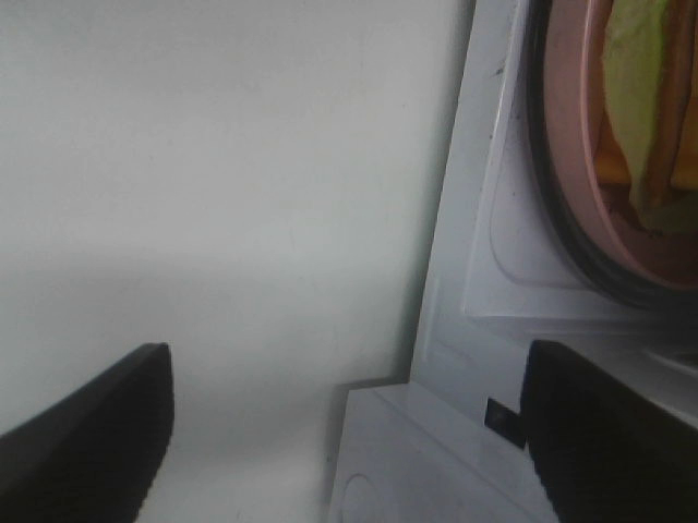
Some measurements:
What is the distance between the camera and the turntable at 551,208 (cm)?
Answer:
It's about 26.2 centimetres away.
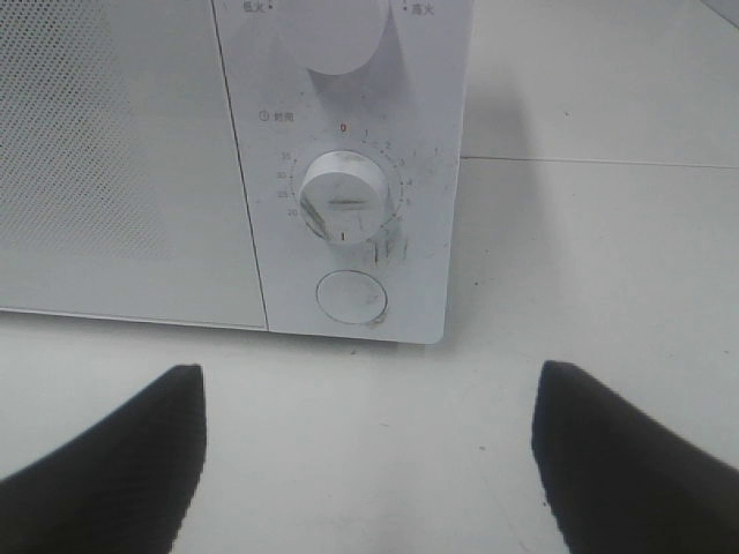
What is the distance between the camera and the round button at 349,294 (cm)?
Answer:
It's about 28.3 centimetres away.
